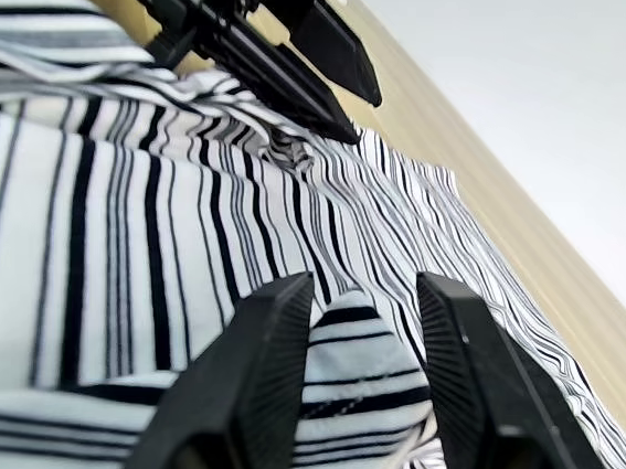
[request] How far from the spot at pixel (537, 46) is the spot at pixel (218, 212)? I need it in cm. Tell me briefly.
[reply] I get 63.7 centimetres.
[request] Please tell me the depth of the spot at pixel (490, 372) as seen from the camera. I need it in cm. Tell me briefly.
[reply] 5.7 centimetres, roughly.
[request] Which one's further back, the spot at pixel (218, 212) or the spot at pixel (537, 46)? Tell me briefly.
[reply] The spot at pixel (537, 46) is farther.
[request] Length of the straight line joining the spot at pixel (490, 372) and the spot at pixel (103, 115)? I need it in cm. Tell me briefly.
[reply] It's about 16.7 centimetres.
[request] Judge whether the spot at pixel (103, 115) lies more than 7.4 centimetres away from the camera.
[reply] yes
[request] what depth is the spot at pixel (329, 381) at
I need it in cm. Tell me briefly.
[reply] Estimated at 9.1 centimetres.
